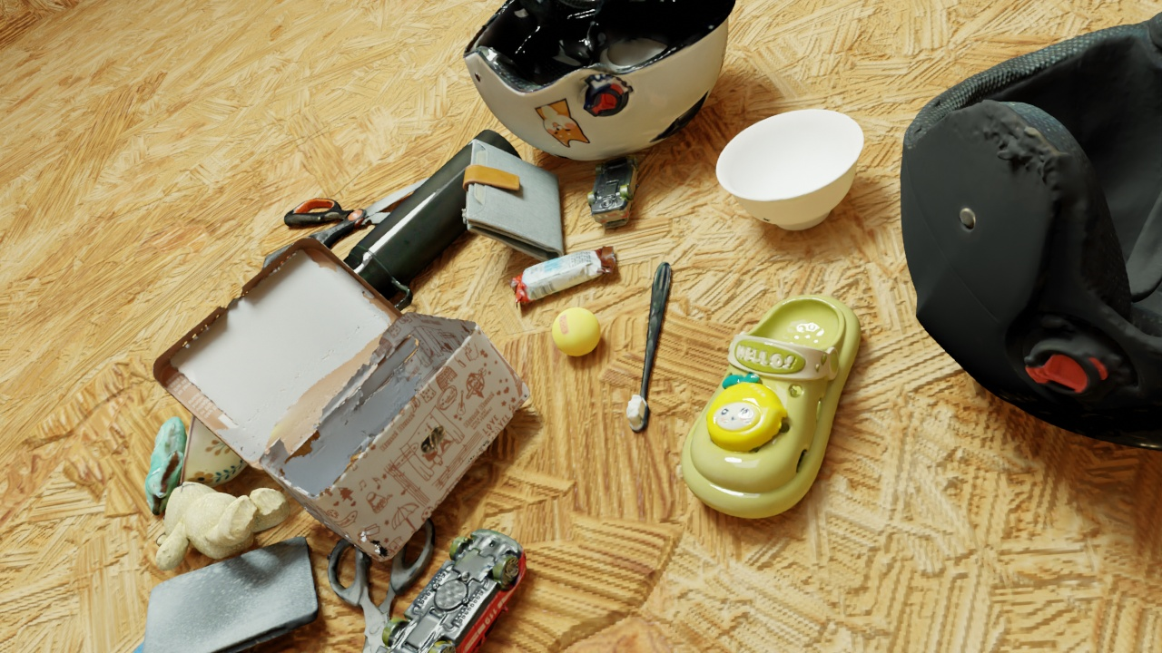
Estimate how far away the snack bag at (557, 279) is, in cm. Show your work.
Edges: (513, 289), (614, 253)
True span across the line of sight: about 9.8 cm
Span in the image = sqrt((614 - 513)^2 + (289 - 253)^2) = 107 px
Focal length: about 830 px
Depth = focal length * true span / span in the image = 830 * 9.8 / 107 = 76.0 cm
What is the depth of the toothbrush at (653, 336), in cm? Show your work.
Edges: (663, 263), (635, 432)
True span across the line of sight: about 13.8 cm
Span in the image = sqrt((663 - 635)^2 + (432 - 263)^2) = 171 px
Depth = focal length * true span / span in the image = 830 * 13.8 / 171 = 67.0 cm
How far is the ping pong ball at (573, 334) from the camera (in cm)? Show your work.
Edges: (576, 307), (576, 356)
True span across the line of sight: about 4.1 cm
Span in the image = 356 - 307 = 49 px
Depth = focal length * true span / span in the image = 830 * 4.1 / 49 = 69.4 cm
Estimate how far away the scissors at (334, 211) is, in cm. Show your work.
Edges: (263, 264), (425, 180)
True span across the line of sight: about 21.7 cm
Span in the image = sqrt((425 - 263)^2 + (264 - 180)^2) = 182 px
Depth = focal length * true span / span in the image = 830 * 21.7 / 182 = 99.0 cm
